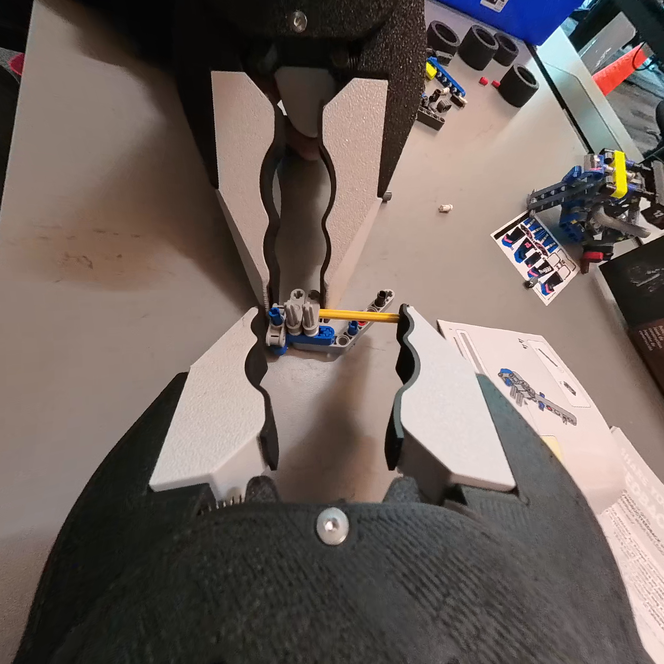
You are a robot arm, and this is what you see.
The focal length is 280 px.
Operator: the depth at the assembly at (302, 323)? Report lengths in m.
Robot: 0.136
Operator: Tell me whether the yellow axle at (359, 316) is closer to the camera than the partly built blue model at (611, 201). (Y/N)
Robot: Y
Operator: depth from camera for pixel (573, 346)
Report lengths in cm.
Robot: 23.7
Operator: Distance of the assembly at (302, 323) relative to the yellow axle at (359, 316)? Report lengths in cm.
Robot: 2.8
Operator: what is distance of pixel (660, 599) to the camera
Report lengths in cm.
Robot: 17.3
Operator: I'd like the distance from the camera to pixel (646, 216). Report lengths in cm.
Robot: 22.9
